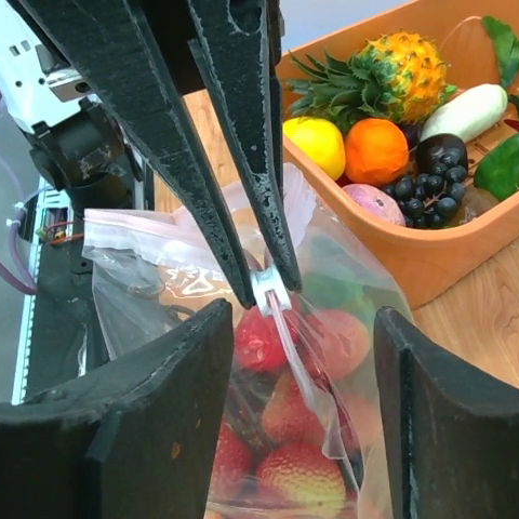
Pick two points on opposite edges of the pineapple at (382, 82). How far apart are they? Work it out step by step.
Physical size ≈ 17.0 cm
Endpoints: (294, 102), (447, 68)
Size in the image = √((447 - 294)² + (102 - 68)²) = 157 px
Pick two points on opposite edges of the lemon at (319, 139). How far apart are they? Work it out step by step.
Physical size ≈ 6.3 cm
Endpoints: (296, 118), (344, 162)
Size in the image = √((344 - 296)² + (162 - 118)²) = 65 px
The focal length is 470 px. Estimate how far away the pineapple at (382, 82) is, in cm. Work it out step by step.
Distance = focal length × physical size / size in the image = 470 × 17.0 / 157 = 50.9 cm
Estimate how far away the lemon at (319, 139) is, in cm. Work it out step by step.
Distance = focal length × physical size / size in the image = 470 × 6.3 / 65 = 45.6 cm
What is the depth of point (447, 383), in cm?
8.2
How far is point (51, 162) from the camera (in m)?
0.45
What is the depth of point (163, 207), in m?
0.57
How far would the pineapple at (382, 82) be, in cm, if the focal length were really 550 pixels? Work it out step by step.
Distance = focal length × physical size / size in the image = 550 × 17.0 / 157 = 59.6 cm
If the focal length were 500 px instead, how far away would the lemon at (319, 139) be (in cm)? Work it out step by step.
Distance = focal length × physical size / size in the image = 500 × 6.3 / 65 = 48.5 cm
